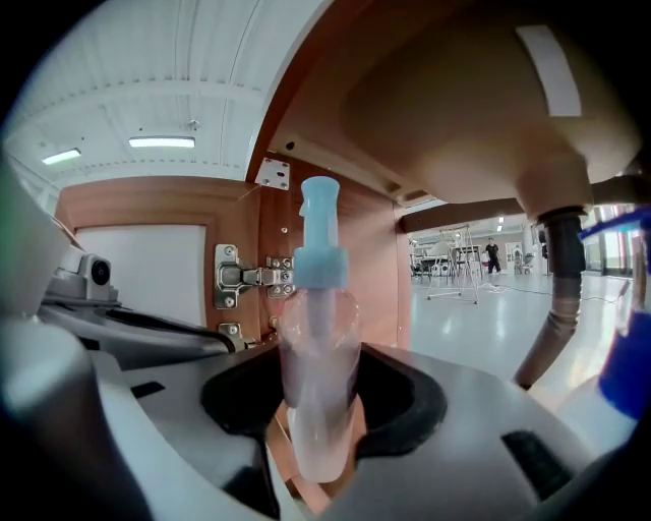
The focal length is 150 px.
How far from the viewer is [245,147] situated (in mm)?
2226

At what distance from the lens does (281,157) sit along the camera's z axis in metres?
0.188

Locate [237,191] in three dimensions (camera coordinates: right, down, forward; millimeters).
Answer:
(-91, -80, 138)

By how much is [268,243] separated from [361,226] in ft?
0.571

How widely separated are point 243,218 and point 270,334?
13.1 cm

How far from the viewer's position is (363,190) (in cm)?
28.3

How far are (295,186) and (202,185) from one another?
0.388 ft

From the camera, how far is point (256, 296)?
0.150 meters

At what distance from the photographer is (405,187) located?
11.50 inches

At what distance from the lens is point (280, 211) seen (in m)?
0.187

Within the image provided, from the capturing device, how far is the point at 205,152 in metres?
2.079

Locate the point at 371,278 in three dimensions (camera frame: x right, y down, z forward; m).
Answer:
(0.088, 0.019, 0.284)

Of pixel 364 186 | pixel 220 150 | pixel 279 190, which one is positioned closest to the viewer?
pixel 279 190

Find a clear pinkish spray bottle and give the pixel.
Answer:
[317, 366]

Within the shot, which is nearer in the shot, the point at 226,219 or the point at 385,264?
the point at 226,219

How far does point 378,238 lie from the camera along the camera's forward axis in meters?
0.302

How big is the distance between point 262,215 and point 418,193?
343 millimetres

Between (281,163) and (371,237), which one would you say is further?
(371,237)
